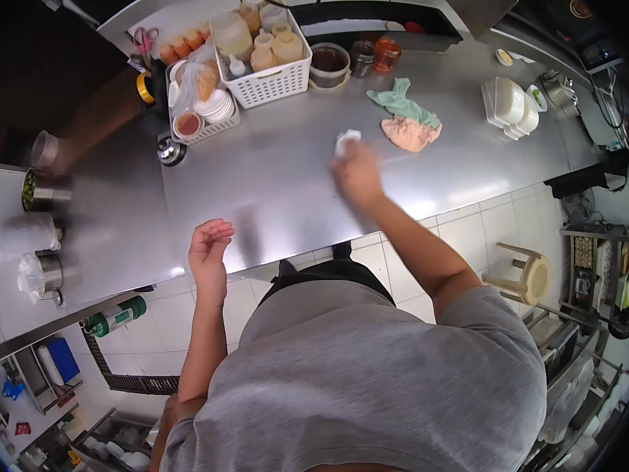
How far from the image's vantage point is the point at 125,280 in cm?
53.7

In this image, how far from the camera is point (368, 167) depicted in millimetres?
434

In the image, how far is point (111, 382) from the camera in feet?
4.515

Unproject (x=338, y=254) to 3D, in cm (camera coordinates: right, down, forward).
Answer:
(13.3, 10.5, 135.7)

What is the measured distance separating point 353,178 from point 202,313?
0.351 m

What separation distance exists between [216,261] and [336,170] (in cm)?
29.3

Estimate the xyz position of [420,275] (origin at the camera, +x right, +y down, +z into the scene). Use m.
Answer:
(0.181, 0.066, 0.381)

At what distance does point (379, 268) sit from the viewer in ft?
4.540

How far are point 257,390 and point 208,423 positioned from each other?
66 mm

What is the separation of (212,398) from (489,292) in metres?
0.337

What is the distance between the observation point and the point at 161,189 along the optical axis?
0.506m

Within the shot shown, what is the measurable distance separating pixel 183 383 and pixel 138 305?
1.181 meters

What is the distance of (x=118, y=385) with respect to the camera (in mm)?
1391

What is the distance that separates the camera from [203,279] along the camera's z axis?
1.086ft

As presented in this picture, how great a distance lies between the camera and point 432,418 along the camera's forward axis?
12.4 centimetres

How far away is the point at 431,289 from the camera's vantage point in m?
0.369

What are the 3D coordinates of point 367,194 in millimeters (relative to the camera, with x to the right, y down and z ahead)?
(97, -76, 431)

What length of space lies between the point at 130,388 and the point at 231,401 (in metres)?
2.417
